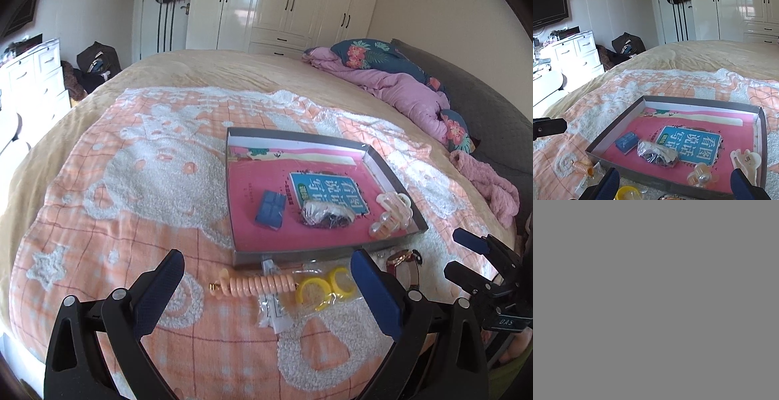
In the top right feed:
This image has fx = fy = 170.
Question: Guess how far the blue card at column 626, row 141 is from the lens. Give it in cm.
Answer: 30.7

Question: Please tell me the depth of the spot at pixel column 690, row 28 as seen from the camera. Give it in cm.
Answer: 314.3

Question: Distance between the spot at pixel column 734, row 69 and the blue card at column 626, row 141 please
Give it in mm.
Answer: 587

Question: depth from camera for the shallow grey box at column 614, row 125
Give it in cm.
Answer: 36.2

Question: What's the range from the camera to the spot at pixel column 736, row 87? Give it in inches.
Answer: 18.6

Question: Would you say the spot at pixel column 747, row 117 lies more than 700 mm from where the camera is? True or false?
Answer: False.

